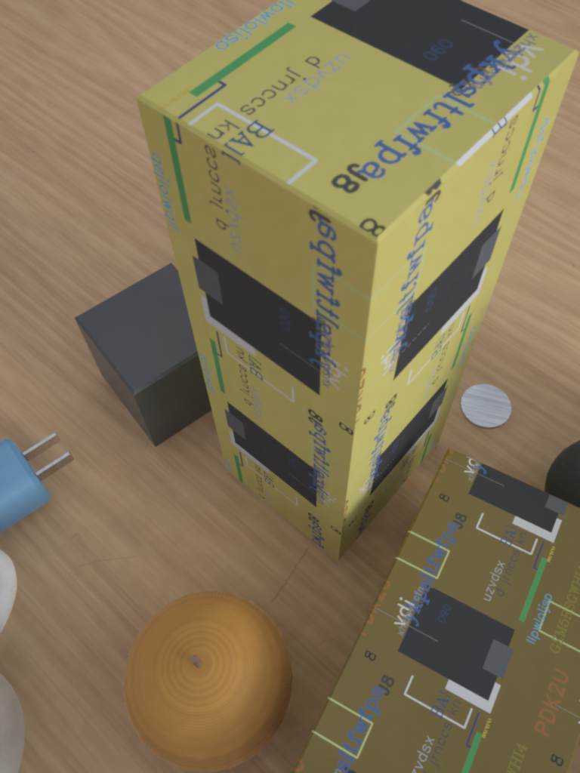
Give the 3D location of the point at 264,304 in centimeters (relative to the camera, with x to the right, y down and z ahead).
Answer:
(-0.7, -2.1, 18.3)

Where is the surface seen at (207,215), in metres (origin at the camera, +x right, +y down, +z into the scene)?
(-0.020, -0.042, 0.171)

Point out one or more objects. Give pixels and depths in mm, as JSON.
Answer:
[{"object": "box", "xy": [346, 231], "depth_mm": 137}]

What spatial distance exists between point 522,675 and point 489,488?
2.50 inches

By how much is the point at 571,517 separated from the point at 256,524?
134 mm

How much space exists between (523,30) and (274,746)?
25.4 centimetres

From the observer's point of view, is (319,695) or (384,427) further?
(319,695)

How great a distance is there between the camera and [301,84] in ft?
0.51

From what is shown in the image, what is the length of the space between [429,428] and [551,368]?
3.96 inches

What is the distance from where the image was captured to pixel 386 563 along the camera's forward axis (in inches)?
12.04

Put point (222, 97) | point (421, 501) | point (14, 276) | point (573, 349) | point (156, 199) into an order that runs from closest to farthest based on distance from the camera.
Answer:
point (222, 97), point (421, 501), point (573, 349), point (14, 276), point (156, 199)

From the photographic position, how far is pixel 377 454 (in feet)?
0.79

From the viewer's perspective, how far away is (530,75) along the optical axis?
156 millimetres

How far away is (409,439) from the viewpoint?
27.3cm

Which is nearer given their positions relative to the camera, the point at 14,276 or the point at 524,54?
the point at 524,54

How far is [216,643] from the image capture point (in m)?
0.24

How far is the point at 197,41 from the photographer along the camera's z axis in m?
0.50

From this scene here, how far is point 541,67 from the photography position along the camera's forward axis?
15.8 centimetres
